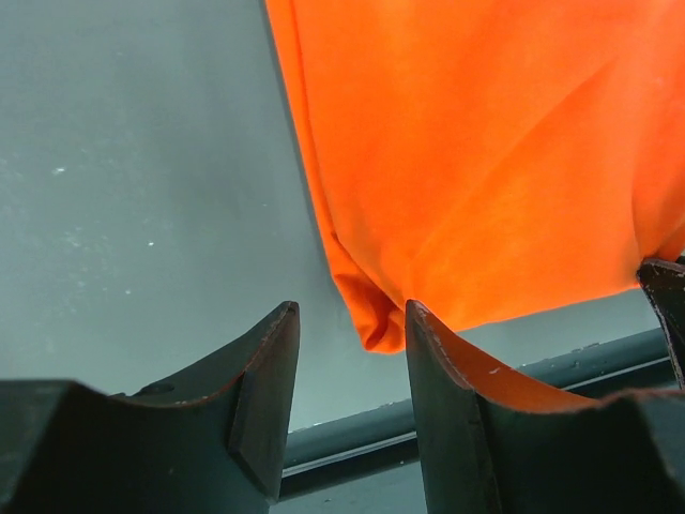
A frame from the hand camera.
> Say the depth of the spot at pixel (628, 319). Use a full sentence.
The estimated depth of the spot at pixel (628, 319) from the camera is 22 centimeters.
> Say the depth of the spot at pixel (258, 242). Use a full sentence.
The estimated depth of the spot at pixel (258, 242) from the camera is 17 centimeters.
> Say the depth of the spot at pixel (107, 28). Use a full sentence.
The estimated depth of the spot at pixel (107, 28) from the camera is 14 centimeters.
